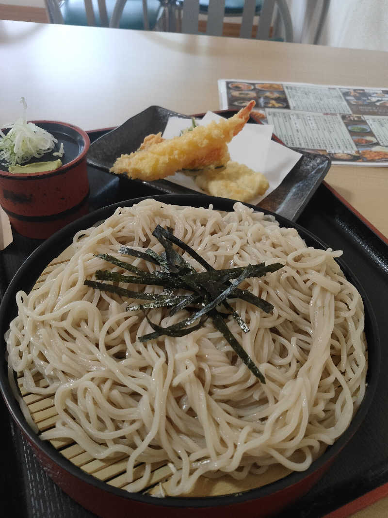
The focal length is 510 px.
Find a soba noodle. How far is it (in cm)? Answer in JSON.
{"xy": [196, 365], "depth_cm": 30.2}
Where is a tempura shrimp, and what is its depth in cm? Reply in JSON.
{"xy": [184, 149], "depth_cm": 47.4}
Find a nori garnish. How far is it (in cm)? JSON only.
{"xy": [188, 280], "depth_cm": 32.1}
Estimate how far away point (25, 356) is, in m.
0.31
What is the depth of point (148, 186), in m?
0.47
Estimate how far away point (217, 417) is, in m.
0.29
